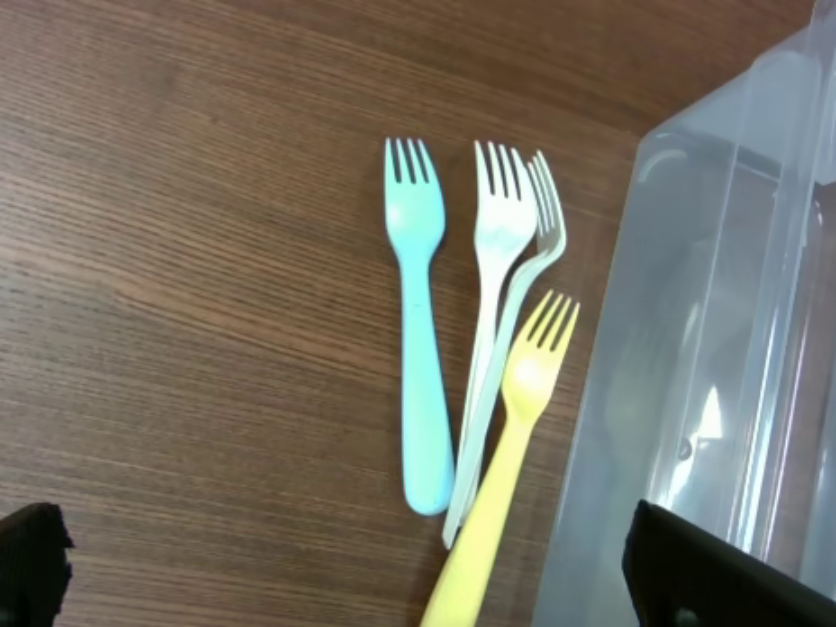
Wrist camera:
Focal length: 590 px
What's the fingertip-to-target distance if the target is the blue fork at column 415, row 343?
15.4 cm
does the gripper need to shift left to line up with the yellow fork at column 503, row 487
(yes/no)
no
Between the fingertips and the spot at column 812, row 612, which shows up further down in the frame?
the spot at column 812, row 612
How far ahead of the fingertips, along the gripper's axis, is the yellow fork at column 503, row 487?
12.0 cm
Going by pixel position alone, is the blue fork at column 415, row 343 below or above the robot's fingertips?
above
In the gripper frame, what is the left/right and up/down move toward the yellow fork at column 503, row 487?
right: 6.5 cm and down: 9.7 cm
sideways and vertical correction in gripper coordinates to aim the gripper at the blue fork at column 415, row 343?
right: 2.8 cm and down: 4.2 cm
